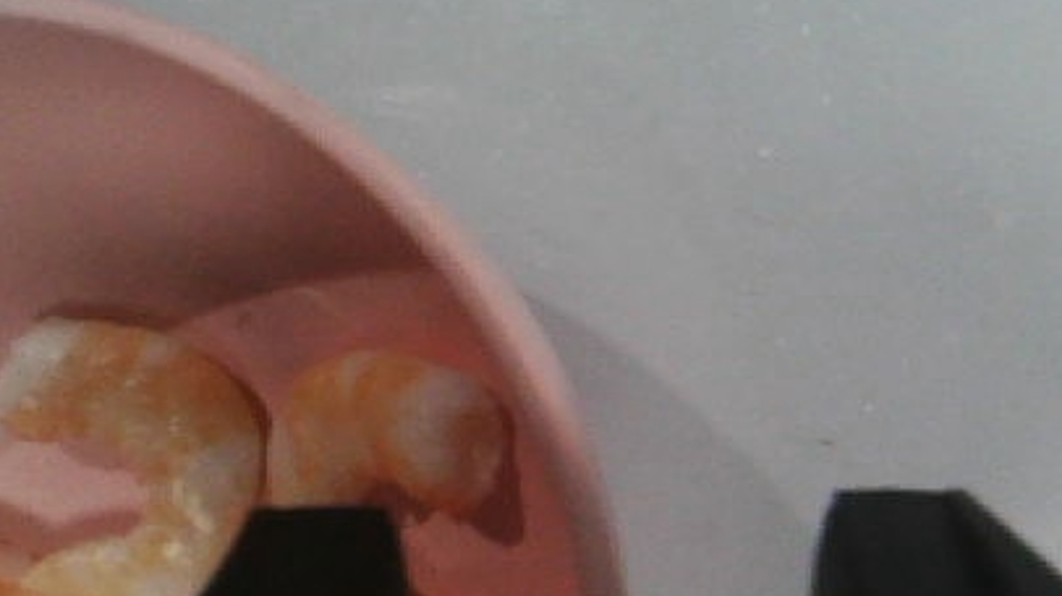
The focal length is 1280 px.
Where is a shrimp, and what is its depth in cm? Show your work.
Location: (372, 419)
Edge pixels: (387, 482), (396, 354)
Apparent size = sqrt((396 - 387)^2 + (482 - 354)^2) = 128 px
True size ≈ 1.6 cm
Distance from the camera = focal length * true size / apparent size = 1280 * 1.6 / 128 = 16.0 cm
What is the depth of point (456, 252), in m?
0.119
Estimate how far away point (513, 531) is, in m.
0.158
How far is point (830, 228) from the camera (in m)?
0.166
